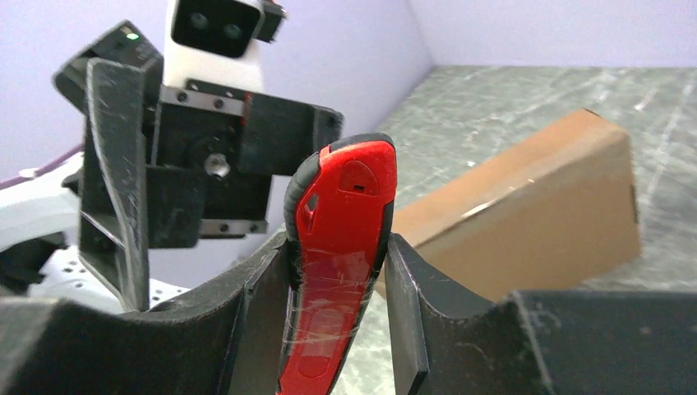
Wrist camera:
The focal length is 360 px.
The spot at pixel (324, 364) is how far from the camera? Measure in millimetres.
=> 160 mm
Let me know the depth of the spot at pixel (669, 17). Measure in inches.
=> 19.7 in
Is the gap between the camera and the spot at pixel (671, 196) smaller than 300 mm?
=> No
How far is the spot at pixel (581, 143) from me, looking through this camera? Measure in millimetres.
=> 306 mm
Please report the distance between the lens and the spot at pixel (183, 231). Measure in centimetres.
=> 21.2 cm
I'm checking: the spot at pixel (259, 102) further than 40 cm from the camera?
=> No
